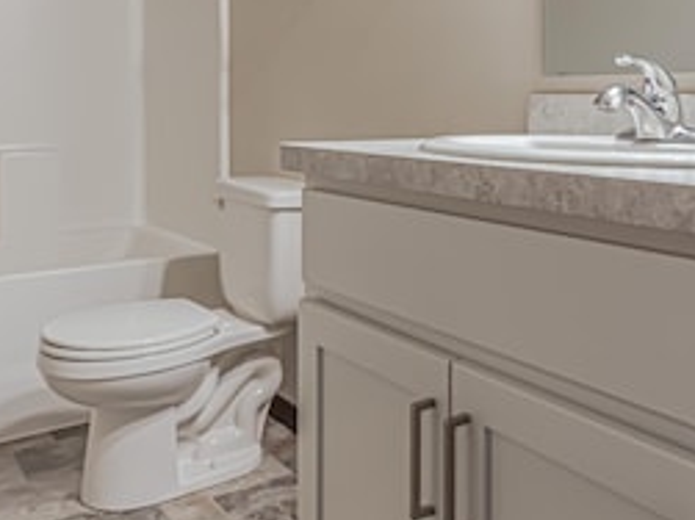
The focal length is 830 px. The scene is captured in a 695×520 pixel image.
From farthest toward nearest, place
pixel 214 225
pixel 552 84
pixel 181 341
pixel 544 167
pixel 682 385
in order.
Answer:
pixel 214 225 → pixel 181 341 → pixel 552 84 → pixel 544 167 → pixel 682 385

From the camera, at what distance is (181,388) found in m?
2.02

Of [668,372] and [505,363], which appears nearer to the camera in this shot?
[668,372]

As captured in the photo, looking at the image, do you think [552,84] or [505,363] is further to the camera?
[552,84]

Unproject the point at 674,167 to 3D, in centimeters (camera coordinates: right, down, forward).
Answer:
(33, -9, 81)

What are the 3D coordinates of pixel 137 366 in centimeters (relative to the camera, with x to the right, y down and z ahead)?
(-45, 22, 191)

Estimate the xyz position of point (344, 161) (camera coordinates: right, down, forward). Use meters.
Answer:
(0.00, -0.13, 1.10)

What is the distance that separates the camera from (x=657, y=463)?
28.3 inches

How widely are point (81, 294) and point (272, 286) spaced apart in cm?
80

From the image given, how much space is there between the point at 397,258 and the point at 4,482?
1.60 metres

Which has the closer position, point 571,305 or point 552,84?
point 571,305

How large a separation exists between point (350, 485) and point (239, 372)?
113cm

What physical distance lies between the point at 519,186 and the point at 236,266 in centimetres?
141

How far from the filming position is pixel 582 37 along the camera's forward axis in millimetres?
1426

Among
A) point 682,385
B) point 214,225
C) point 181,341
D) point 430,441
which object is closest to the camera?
point 682,385

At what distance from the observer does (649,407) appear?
716mm

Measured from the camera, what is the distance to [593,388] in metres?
0.77

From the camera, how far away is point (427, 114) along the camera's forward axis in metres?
1.81

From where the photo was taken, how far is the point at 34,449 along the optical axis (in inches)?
95.7

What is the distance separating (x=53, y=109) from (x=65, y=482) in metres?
1.55

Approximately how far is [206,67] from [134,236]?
871 mm

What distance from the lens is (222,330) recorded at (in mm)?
2105

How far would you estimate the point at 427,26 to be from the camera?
1778 mm
